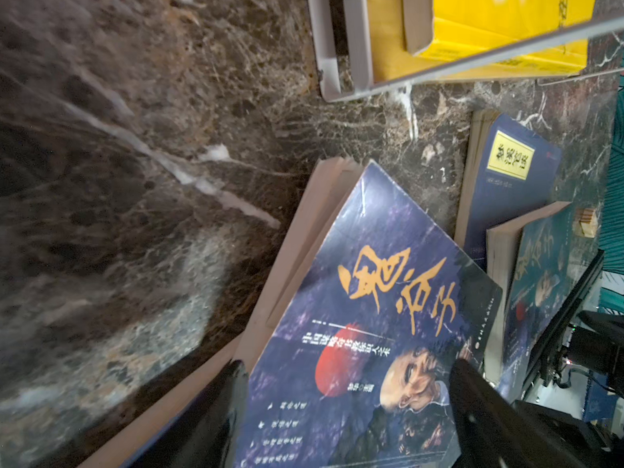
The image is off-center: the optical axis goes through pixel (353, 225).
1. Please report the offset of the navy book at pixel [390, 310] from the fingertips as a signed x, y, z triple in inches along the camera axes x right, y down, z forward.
(1.0, -0.1, 2.4)
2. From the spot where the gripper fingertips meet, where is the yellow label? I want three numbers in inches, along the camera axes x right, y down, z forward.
(6.2, -4.2, 6.5)
